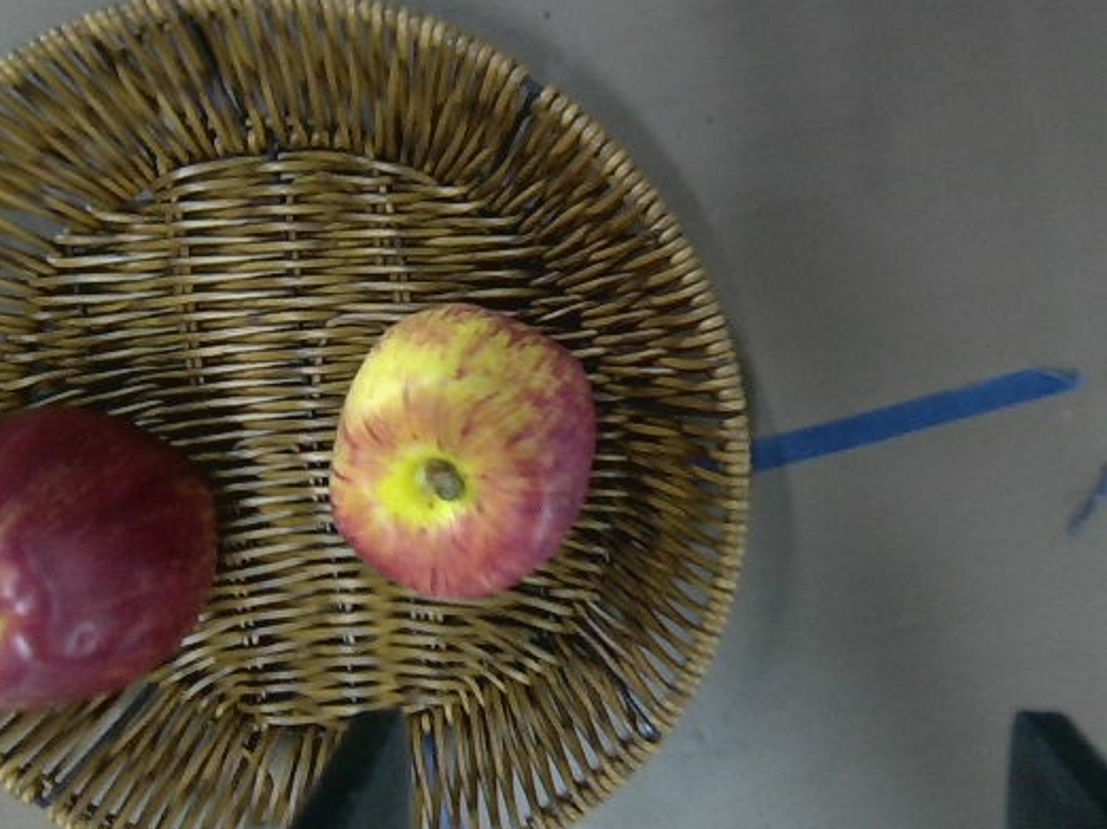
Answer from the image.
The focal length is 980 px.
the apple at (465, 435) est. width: 6.3 centimeters
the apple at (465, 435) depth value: 22.7 centimeters
